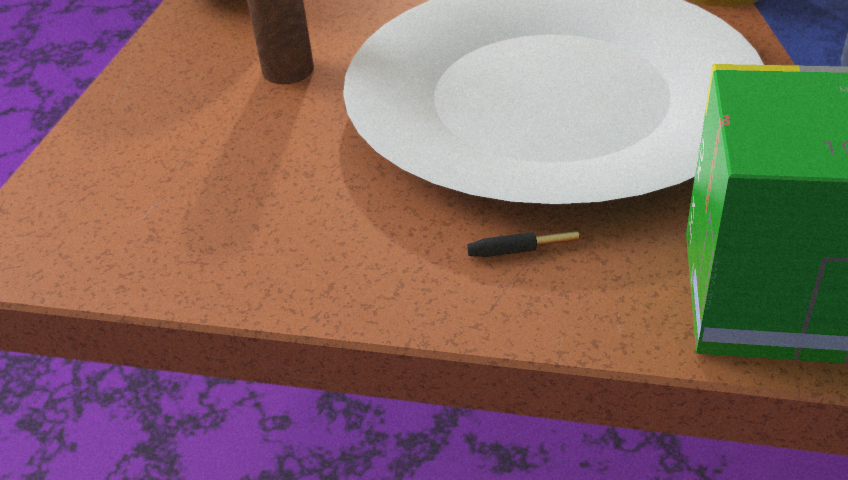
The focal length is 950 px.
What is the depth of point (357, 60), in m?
0.464
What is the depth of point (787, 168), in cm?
27.7
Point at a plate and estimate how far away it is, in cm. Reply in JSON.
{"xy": [542, 94], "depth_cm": 45.1}
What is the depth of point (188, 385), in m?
1.342
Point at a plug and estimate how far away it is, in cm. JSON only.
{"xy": [517, 243], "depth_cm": 36.9}
